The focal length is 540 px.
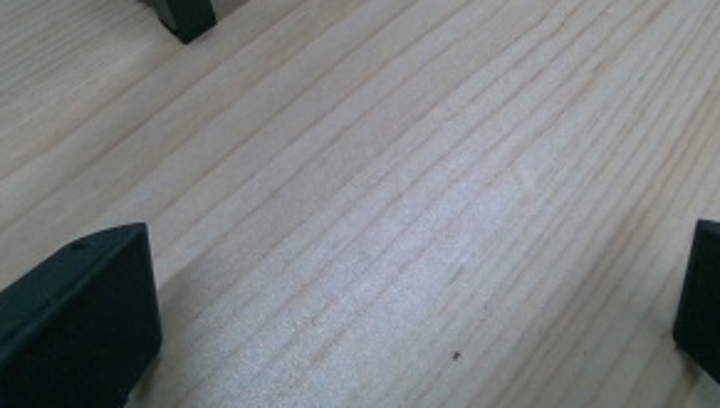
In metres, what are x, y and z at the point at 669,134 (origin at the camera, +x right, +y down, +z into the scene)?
(0.061, -0.014, 0.105)

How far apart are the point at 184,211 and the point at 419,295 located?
4.5cm

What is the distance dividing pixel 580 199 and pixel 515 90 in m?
0.027

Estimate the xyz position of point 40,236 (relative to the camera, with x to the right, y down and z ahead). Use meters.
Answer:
(-0.058, 0.006, 0.096)

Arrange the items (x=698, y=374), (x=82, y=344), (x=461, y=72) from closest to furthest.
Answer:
(x=82, y=344) → (x=698, y=374) → (x=461, y=72)

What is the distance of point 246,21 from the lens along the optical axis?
0.395 ft

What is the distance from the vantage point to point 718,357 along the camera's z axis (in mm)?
72

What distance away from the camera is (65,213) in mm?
98

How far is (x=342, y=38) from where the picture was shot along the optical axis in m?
0.118

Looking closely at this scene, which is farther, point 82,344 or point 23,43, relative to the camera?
point 23,43

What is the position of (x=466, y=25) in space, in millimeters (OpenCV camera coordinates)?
(24, -39, 119)

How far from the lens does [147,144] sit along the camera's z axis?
105mm

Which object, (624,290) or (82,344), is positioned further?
(624,290)

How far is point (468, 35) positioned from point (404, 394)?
0.252 feet

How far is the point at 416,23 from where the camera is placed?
0.120 meters

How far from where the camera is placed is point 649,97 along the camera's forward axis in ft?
0.359

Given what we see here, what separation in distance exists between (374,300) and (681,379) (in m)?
0.050

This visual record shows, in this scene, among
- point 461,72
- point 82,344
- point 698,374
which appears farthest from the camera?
point 461,72

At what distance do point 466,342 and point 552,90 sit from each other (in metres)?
0.056

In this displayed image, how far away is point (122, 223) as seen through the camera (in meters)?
0.097

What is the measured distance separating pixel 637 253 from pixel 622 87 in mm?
37

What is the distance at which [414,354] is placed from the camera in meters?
0.086
